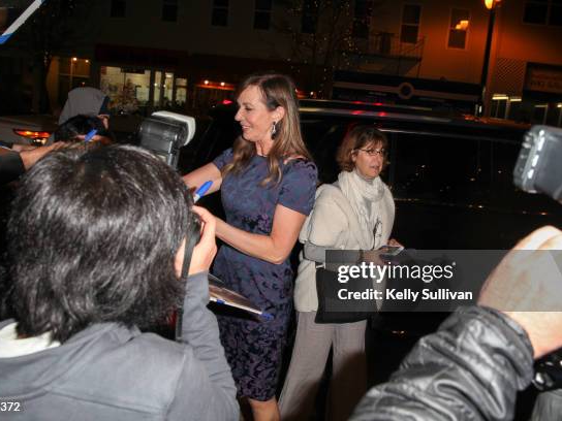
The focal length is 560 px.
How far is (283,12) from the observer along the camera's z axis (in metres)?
24.1

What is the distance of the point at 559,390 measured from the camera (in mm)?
1121

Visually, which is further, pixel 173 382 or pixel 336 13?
pixel 336 13

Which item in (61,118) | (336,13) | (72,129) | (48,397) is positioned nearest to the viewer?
(48,397)

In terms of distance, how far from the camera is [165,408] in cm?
111

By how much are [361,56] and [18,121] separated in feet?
55.4

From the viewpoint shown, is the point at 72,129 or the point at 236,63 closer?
the point at 72,129

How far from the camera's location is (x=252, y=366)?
268 cm

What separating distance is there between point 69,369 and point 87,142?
27.4 inches

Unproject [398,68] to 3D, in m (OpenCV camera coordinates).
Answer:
(4.80, -5.82, 23.19)

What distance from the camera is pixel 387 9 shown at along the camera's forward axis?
77.0 feet

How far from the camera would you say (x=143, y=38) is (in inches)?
1000

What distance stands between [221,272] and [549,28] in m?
24.7

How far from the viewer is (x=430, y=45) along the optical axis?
23.6 m

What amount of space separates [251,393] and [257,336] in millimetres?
279

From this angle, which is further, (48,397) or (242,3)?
(242,3)

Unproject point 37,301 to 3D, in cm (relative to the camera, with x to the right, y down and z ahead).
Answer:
(-51, 19, 116)

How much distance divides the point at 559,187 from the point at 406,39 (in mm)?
24347

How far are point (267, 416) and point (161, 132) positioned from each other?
1.60 meters

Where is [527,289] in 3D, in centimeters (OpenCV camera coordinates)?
(41, 13, 95)

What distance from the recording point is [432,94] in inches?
537

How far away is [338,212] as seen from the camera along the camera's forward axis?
2.99m

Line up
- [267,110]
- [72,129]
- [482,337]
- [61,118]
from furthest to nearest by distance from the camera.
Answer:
[61,118], [72,129], [267,110], [482,337]
